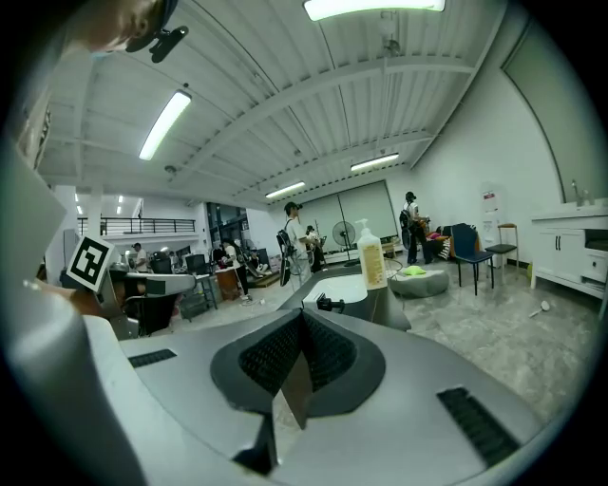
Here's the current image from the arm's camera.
Operator: Tell me which of the bottle @ 371,254 and the surface at 345,135 sits nearer to the lens.
Robot: the bottle @ 371,254
Operator: Give me the range from the camera to the surface at 246,190.
Robot: 4.04 m
Operator: In this photo, does the surface at 420,228 lie less than 5 m from the point the shot was taken from?
Robot: yes
Operator: Could you estimate how far the surface at 401,283 is from the camera?
Robot: 1.71 m
